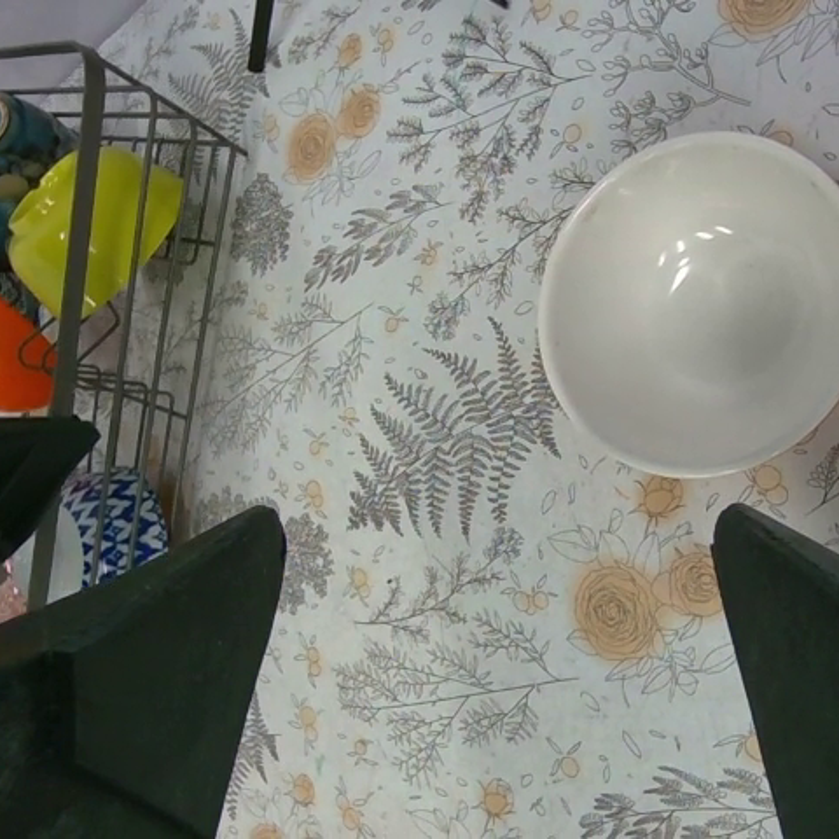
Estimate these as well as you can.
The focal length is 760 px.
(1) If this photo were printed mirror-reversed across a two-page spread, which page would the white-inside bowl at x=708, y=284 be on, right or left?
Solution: Left.
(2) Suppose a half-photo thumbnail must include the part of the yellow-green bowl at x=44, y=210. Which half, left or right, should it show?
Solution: Left.
